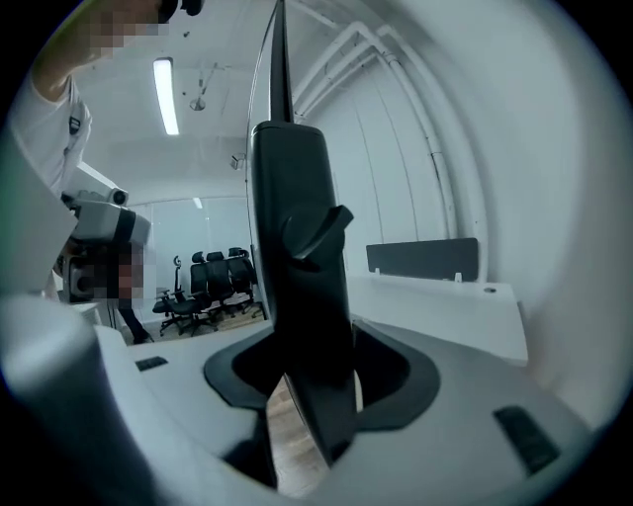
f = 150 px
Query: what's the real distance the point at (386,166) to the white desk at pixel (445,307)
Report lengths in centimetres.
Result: 104.5
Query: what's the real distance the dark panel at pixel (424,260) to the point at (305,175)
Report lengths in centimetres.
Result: 100.5
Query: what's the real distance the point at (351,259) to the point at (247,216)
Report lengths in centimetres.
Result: 275.9
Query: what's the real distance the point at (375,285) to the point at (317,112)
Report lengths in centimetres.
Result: 226.4
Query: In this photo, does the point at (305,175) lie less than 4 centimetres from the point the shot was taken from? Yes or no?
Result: no
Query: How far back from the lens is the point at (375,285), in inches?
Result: 37.8
